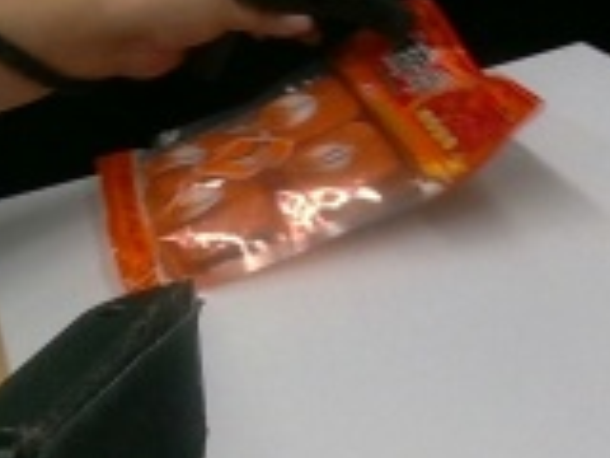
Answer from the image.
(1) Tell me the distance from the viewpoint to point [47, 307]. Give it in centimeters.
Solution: 47.7 cm
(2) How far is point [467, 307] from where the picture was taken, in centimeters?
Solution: 42.3 cm
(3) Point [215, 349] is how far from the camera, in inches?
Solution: 16.8 in
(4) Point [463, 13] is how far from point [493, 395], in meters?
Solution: 1.190 m
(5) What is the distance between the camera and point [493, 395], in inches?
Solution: 14.4 in
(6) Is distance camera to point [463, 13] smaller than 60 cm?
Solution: no
